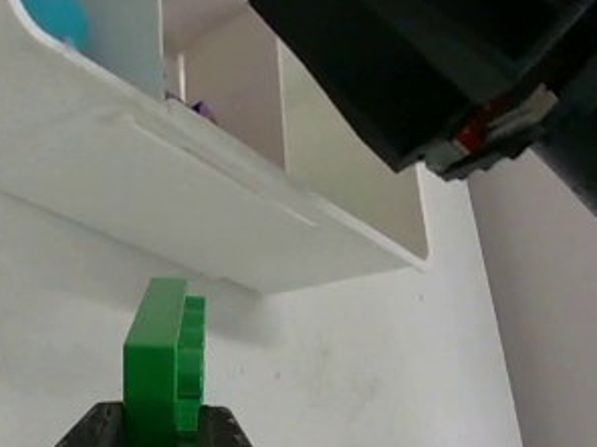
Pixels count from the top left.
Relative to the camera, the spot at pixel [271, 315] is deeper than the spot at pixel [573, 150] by 18.6 centimeters.
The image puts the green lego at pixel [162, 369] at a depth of 13.9 centimeters.
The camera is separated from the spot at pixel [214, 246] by 36.7 centimeters.
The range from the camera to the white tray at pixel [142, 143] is 27.5 centimeters.
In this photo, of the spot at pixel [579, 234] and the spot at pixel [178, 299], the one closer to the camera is the spot at pixel [178, 299].
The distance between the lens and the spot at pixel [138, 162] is 28.7 centimeters.
